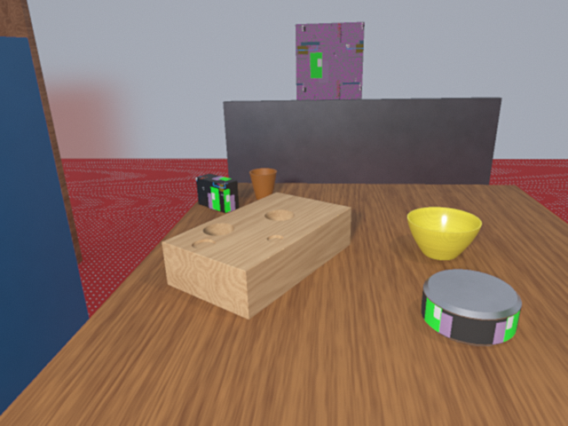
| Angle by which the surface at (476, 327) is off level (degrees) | 90 |
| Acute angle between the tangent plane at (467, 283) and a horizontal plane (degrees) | 0 |
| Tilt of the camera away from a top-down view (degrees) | 69 |
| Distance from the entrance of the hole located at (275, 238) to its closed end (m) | 0.003 |
